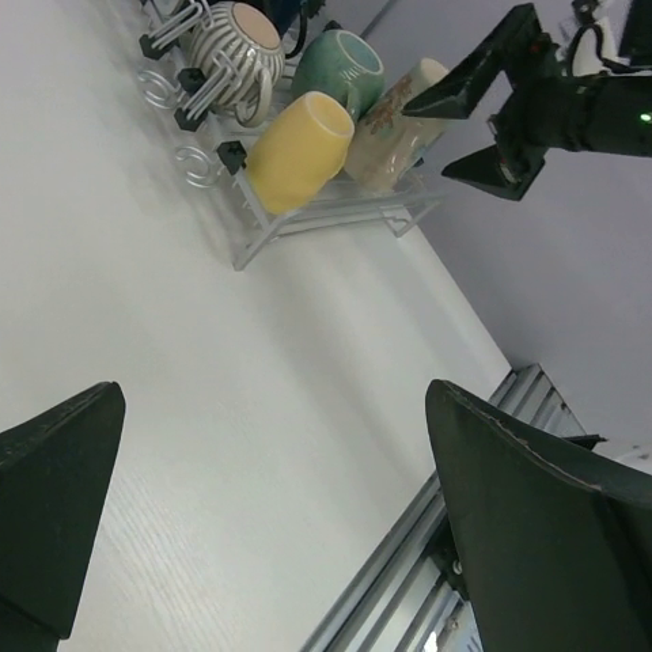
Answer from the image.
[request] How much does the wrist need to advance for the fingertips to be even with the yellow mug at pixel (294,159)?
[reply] 353 mm
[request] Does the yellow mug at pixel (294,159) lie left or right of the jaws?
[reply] right
